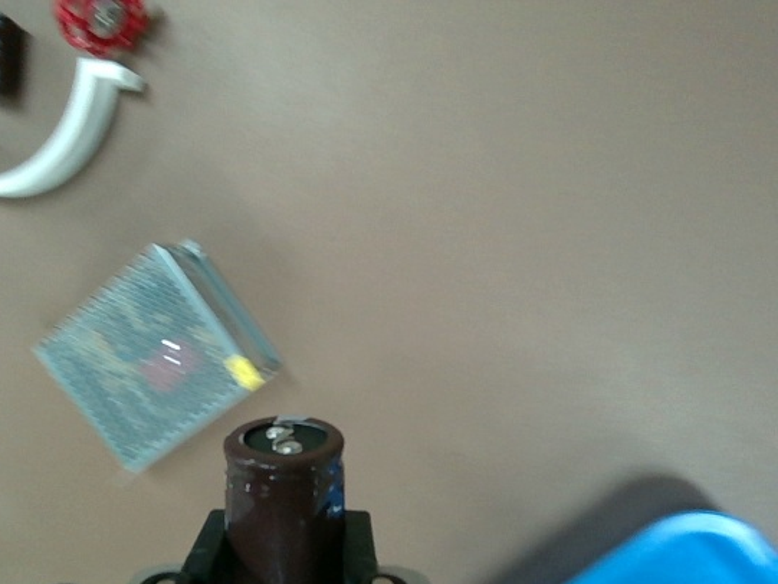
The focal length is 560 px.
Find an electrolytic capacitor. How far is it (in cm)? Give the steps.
Location: (282, 504)
Endpoints: (234, 548), (343, 546)
Size in pixels = √((343 - 234)² + (548 - 546)²) = 109 px
True size ≈ 2.8 cm
Distance from the camera = focal length · true size / size in pixels = 560 · 2.8 / 109 = 14.4 cm
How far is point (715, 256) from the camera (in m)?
0.311
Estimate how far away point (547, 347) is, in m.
0.335
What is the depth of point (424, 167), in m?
0.327
